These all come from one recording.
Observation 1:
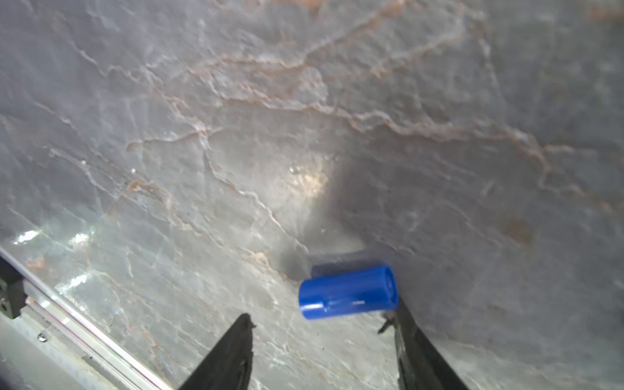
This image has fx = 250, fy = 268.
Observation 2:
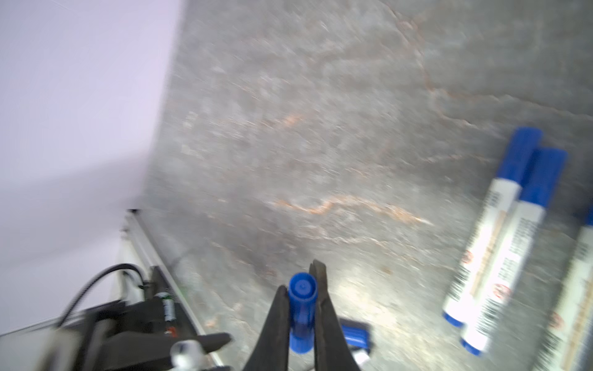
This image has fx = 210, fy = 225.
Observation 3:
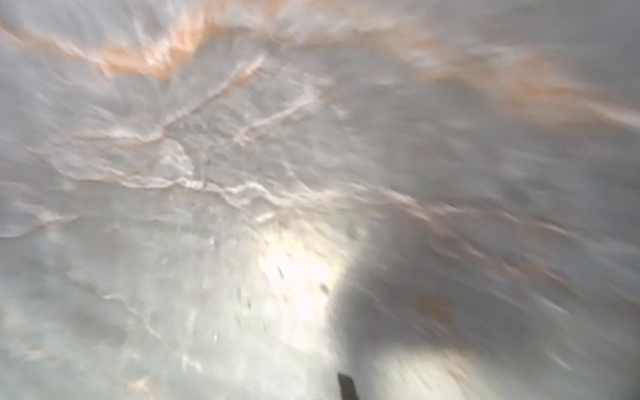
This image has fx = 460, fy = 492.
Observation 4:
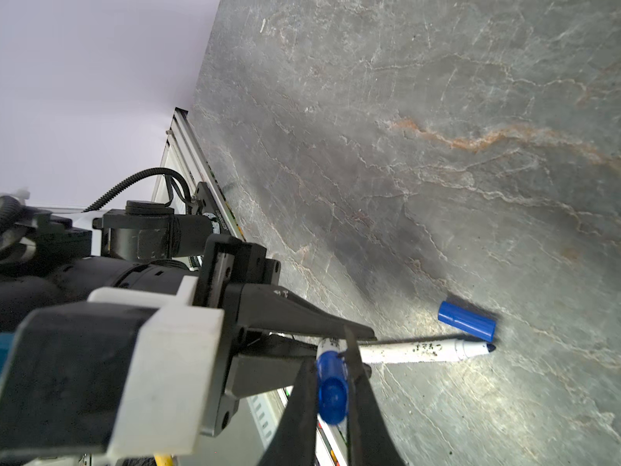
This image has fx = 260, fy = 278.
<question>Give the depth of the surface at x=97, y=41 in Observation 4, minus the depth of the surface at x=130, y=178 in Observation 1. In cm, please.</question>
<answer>33.7 centimetres.</answer>
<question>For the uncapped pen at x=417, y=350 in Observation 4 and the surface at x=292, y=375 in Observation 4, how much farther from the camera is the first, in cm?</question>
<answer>5.1 centimetres.</answer>
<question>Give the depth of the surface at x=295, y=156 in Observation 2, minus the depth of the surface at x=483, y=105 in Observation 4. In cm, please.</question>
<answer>8.9 centimetres.</answer>
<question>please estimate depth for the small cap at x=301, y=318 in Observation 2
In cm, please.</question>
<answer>8.2 centimetres.</answer>
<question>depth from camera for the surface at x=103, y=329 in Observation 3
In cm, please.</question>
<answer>13.7 centimetres.</answer>
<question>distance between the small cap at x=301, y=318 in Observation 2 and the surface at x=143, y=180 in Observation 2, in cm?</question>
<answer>65.5 centimetres.</answer>
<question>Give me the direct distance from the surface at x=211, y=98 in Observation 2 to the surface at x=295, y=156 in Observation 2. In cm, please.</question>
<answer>22.7 centimetres.</answer>
